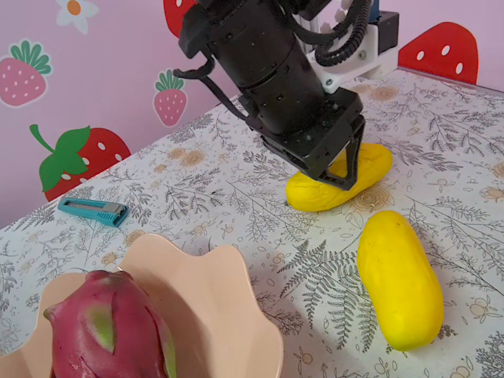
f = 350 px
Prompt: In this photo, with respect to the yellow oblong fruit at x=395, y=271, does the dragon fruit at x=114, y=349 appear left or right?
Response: left

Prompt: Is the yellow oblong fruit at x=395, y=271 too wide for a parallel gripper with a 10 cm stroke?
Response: No.

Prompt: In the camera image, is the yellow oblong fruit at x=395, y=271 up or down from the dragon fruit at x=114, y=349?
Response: up

